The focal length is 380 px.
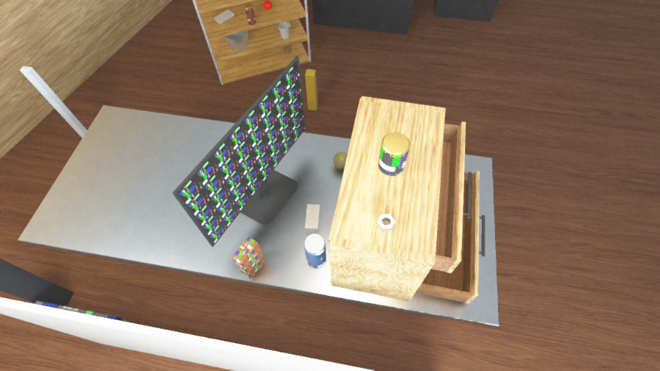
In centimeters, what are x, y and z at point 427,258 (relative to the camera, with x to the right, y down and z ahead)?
(24.2, 18.0, 95.2)

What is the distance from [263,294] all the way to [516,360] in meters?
1.350

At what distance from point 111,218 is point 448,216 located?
3.979ft

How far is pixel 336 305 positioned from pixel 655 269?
180.5cm

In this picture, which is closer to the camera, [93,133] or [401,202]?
[401,202]

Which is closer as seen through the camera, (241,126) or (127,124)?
(241,126)

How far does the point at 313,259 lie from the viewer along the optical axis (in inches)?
49.43

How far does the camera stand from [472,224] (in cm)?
130.6

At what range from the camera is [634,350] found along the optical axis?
1.956m

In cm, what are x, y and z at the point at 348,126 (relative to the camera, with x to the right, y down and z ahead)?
(13.3, -41.4, 271.7)

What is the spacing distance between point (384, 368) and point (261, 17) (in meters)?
2.354

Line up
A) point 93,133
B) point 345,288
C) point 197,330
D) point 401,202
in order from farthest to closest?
point 197,330 > point 93,133 > point 345,288 > point 401,202

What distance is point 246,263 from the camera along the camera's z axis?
3.990 ft

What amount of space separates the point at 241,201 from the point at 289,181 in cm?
25.6

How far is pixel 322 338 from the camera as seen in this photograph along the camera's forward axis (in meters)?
2.002

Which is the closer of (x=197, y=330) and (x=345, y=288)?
(x=345, y=288)

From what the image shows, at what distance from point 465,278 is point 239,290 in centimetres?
131.8

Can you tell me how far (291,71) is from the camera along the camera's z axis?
3.980ft

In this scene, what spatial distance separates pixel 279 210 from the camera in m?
1.444

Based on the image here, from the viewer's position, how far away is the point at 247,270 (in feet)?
4.105

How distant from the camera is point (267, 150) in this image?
51.44 inches

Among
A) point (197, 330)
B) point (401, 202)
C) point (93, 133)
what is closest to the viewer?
point (401, 202)

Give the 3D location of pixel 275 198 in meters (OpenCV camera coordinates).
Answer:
(-0.207, 0.049, 1.472)
